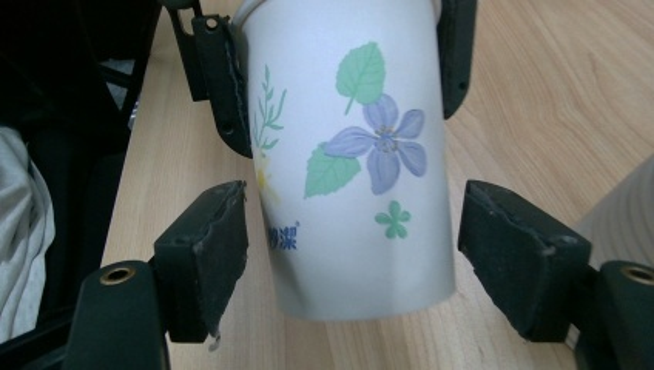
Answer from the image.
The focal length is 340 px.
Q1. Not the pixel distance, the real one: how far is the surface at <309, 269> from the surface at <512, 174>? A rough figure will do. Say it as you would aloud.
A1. seventeen centimetres

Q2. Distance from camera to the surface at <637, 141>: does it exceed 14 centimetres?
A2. yes

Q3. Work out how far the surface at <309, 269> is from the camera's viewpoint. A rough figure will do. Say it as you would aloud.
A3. eight centimetres

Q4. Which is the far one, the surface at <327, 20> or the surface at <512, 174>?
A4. the surface at <512, 174>

